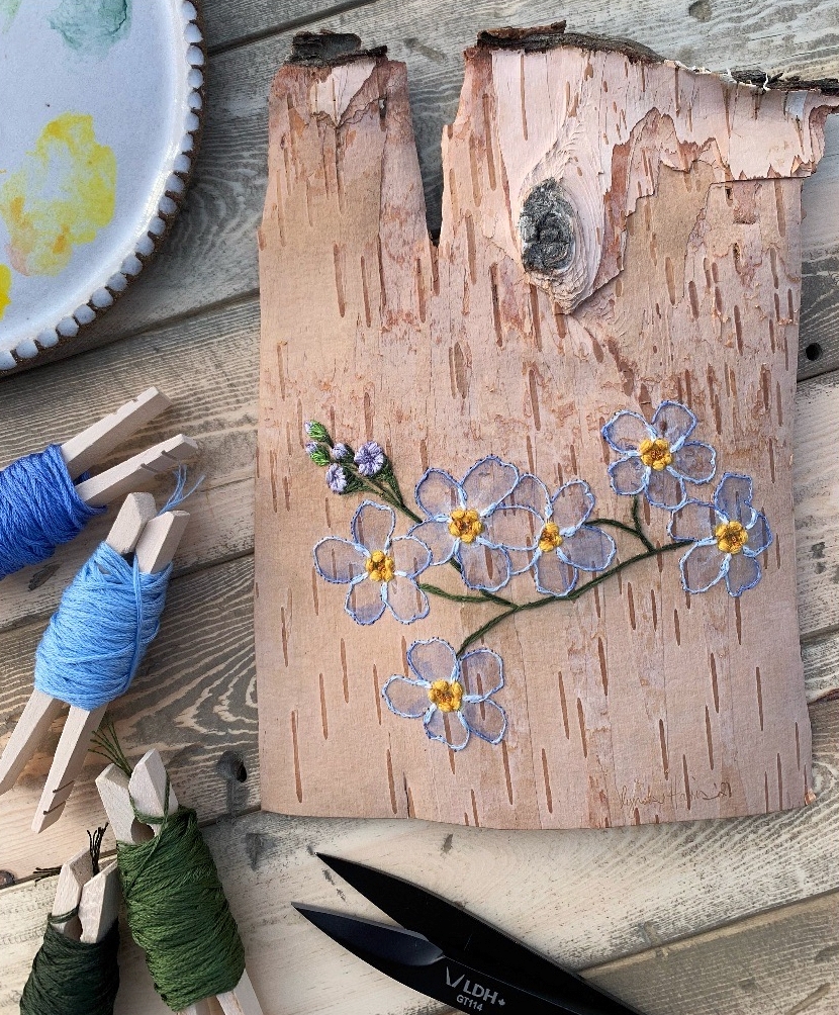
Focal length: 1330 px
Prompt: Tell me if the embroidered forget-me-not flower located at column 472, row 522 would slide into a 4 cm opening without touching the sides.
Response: yes

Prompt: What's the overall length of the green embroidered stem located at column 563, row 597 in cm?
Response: 5.6 cm

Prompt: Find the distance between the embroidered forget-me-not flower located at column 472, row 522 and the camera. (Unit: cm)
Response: 29.6 cm

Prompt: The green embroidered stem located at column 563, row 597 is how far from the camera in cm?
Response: 29.7 cm

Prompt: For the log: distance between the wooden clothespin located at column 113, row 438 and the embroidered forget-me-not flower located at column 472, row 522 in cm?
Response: 8.3 cm

